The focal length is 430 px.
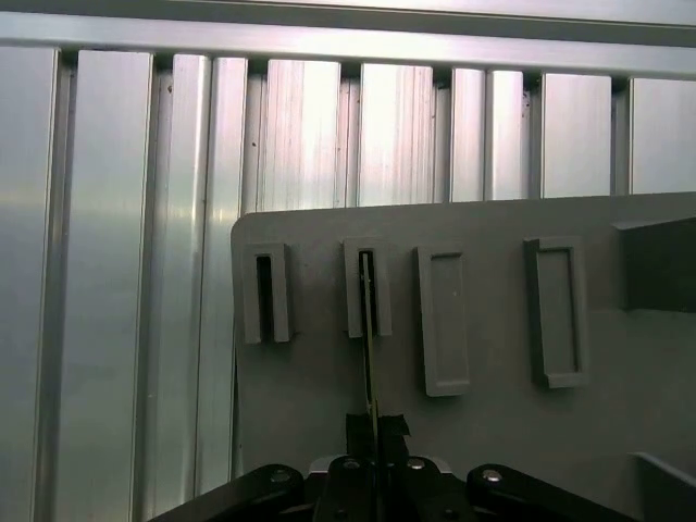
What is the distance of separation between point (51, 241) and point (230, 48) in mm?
111

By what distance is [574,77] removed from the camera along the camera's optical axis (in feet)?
0.613

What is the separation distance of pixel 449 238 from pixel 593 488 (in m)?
0.118

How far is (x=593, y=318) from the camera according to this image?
0.176m

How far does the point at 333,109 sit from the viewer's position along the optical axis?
18.4 cm

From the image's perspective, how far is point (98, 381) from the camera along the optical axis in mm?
174

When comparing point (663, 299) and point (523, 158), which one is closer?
point (663, 299)

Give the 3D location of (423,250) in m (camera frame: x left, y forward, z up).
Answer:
(-0.030, 0.169, 0.007)

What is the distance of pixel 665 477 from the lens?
0.163 meters

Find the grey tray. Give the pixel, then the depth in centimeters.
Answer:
(489,436), 17.5 centimeters

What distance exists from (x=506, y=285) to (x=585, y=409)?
61mm

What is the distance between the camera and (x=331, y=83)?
18.3cm

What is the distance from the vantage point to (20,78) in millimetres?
179

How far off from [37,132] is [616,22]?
0.254 metres

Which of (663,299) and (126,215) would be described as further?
(126,215)

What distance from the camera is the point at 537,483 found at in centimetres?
10.4

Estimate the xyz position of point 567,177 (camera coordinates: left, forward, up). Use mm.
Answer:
(-96, 185, 39)
